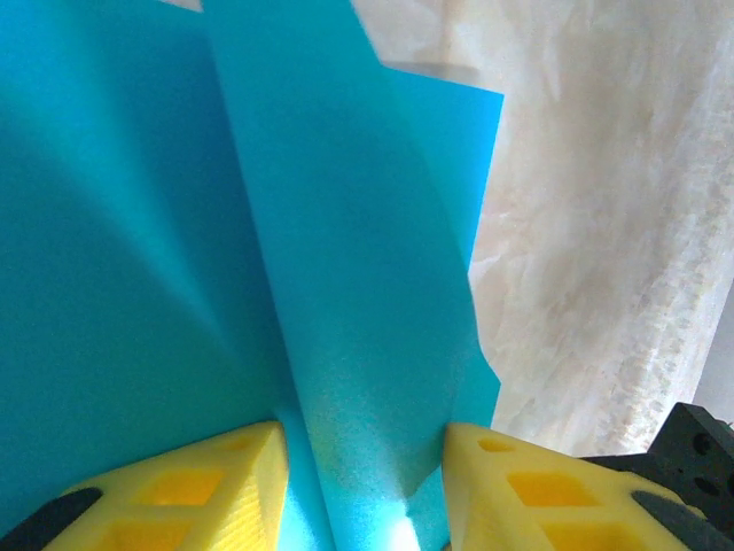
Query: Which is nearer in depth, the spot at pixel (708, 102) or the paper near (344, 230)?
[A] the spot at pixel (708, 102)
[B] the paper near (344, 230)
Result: B
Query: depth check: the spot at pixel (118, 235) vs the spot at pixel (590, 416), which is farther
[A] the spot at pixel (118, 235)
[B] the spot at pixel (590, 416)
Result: B
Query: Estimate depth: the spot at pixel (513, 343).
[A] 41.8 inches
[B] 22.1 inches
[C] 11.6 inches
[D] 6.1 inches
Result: D
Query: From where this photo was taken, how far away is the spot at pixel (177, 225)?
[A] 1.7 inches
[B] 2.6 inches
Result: B
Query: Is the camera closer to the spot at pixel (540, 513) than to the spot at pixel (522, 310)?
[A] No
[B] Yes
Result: B
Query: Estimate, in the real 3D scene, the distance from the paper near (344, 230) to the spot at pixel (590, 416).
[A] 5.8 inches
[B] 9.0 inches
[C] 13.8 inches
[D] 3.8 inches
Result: B
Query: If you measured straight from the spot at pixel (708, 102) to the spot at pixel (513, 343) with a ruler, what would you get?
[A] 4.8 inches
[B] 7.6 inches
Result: B
